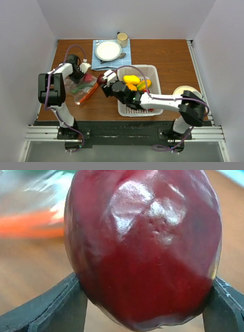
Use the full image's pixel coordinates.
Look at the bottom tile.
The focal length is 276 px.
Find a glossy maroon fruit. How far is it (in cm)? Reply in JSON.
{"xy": [143, 232], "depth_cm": 10.3}
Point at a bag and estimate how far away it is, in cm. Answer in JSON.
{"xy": [23, 176], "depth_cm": 35.3}
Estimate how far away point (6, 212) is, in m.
0.335
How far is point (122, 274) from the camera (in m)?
0.107
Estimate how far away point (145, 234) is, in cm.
10.3
